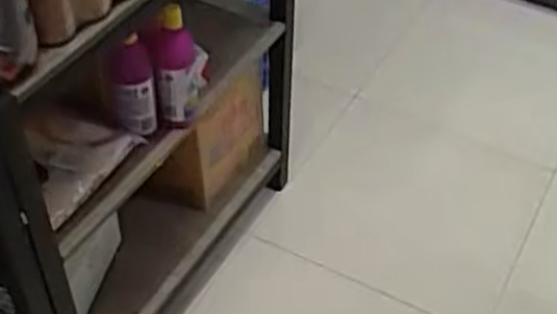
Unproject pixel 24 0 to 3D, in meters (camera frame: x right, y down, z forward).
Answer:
(-0.293, -0.180, 0.947)

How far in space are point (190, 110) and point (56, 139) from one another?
23.0cm

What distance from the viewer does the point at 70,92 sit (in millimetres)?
1313

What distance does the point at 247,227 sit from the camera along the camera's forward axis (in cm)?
179.6

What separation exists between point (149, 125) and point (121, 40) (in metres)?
0.16

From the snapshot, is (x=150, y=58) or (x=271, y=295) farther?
(x=271, y=295)

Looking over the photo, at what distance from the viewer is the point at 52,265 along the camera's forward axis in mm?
1172

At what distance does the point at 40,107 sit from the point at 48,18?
14.01 inches

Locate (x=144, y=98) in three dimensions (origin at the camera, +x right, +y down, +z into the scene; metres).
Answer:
(-0.214, -0.093, 1.296)

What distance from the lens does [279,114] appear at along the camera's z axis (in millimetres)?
1835

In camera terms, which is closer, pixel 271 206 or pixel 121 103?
pixel 121 103

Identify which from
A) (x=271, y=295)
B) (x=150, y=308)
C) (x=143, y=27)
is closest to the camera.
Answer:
(x=143, y=27)

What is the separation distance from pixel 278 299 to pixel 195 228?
26.7 cm

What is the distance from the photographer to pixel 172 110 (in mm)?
1366

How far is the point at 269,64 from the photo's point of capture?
178.3cm

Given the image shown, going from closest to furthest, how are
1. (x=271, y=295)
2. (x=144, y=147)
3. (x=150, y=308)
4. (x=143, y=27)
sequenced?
(x=143, y=27), (x=144, y=147), (x=150, y=308), (x=271, y=295)

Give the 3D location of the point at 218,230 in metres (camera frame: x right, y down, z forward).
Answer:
(-0.132, 0.160, 1.755)

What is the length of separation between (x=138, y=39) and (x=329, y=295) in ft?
2.71

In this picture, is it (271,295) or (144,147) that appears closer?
(144,147)

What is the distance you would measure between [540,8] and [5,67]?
2068mm

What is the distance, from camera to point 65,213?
1.30 metres

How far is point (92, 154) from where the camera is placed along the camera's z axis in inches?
49.80

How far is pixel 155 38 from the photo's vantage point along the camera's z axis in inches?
49.31
